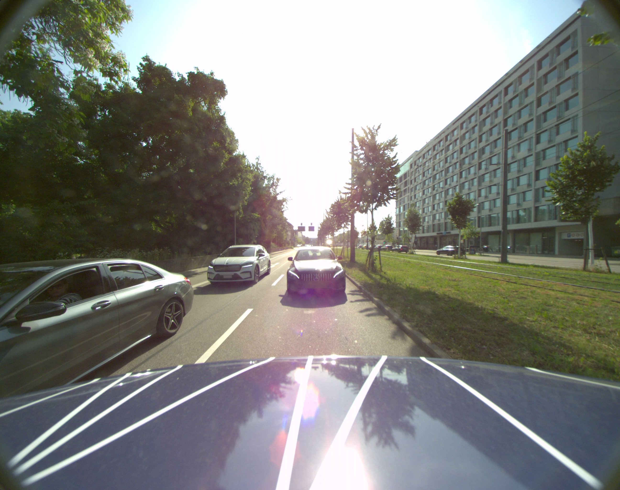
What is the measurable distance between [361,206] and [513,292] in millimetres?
6825

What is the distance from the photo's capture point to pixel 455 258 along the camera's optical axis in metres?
21.1

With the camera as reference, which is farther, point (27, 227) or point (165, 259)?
point (165, 259)

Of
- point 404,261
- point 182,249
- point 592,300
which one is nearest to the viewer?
point 592,300

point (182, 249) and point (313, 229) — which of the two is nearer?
point (182, 249)

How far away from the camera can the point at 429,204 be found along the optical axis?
65.0m

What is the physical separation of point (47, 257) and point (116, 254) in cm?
225

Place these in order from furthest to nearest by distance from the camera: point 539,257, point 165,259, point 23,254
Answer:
point 539,257, point 165,259, point 23,254

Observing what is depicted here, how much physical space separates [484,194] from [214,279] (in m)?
53.8

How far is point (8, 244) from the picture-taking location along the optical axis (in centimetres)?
620

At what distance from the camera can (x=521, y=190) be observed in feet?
119

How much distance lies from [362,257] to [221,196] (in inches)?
586

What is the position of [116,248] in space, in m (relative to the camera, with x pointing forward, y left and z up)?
(10.02, 8.94, -0.07)

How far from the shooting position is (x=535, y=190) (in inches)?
1339

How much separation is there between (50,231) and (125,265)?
8.25 ft

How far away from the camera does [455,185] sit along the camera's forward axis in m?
53.1

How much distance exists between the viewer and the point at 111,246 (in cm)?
984

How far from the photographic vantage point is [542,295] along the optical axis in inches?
253

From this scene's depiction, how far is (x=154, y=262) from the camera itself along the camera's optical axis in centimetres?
1108

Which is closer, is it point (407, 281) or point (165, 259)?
point (407, 281)

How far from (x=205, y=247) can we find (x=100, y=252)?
9142 millimetres

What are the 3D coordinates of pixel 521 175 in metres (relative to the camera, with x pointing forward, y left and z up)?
(36.36, -35.14, 12.00)

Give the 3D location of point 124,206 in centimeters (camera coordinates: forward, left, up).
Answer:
(1088, 934, 204)
